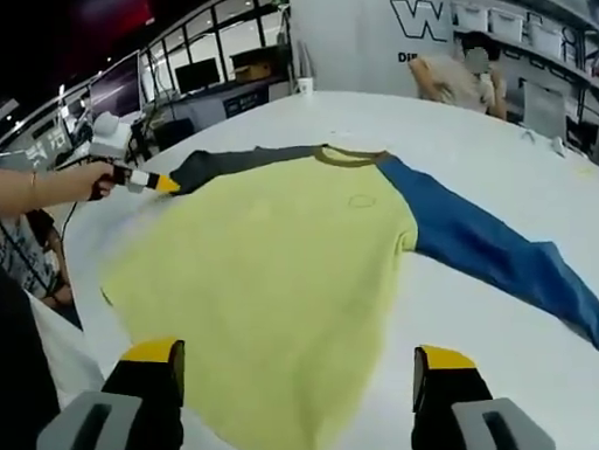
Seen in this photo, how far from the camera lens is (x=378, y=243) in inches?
9.70

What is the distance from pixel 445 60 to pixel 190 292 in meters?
1.508

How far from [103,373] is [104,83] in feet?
3.242

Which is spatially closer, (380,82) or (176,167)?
(176,167)

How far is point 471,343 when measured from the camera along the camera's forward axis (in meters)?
0.150

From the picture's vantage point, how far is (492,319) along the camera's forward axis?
0.159 meters

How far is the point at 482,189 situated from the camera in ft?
1.020

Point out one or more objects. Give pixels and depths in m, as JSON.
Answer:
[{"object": "blue sleeve", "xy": [501, 270], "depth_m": 0.191}]

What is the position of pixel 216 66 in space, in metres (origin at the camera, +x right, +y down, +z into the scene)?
(-0.998, -1.978, 2.468)

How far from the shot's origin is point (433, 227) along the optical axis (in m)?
0.253

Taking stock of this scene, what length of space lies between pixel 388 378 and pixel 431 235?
0.160 m

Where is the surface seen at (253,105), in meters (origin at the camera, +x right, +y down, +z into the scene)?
(-0.447, -1.203, 2.252)

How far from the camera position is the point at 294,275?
0.764 feet

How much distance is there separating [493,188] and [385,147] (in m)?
0.223

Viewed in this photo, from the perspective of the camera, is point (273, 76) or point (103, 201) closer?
point (103, 201)

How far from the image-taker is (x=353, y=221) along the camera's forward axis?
0.927 ft

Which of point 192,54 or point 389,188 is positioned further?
point 192,54

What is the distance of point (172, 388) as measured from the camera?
0.064 metres
